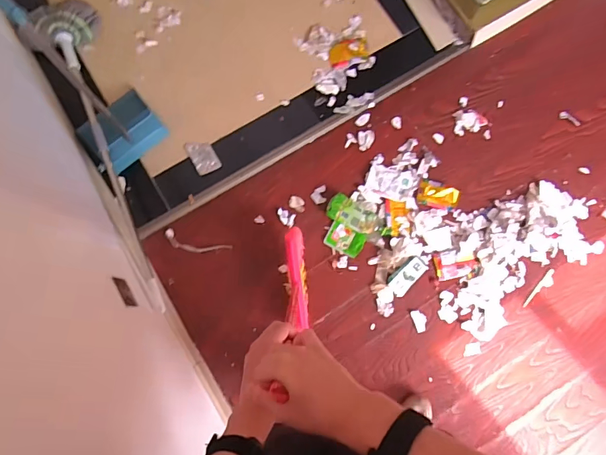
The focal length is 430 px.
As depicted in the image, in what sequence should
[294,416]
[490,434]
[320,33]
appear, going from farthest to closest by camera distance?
[320,33], [490,434], [294,416]

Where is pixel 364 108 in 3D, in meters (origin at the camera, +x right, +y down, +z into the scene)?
(0.218, -0.418, 1.499)

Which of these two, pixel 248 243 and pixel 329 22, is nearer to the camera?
pixel 248 243

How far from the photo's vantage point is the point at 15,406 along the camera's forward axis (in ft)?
2.636

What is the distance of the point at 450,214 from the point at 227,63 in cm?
94.8

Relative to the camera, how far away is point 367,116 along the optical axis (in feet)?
4.890

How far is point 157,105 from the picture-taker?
1457mm

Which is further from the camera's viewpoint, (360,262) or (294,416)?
(360,262)

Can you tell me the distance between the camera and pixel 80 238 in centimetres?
101.0

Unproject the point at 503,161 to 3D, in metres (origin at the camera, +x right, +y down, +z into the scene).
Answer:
(0.707, -0.234, 1.500)

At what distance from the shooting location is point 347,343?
1360 millimetres

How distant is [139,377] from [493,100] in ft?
4.751

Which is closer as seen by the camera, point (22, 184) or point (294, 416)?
point (294, 416)

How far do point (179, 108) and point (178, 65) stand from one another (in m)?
0.163

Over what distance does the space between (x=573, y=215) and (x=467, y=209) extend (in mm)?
367

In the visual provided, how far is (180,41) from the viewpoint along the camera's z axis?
59.88 inches

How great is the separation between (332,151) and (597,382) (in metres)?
1.119

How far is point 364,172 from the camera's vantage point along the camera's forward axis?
146.4 cm

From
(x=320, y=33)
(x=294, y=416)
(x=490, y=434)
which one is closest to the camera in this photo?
(x=294, y=416)

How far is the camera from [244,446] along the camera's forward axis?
0.454 m

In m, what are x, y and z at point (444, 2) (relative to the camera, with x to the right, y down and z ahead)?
(0.516, -0.817, 1.549)

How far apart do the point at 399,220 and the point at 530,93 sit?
0.701 metres

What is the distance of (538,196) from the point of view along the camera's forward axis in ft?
4.744
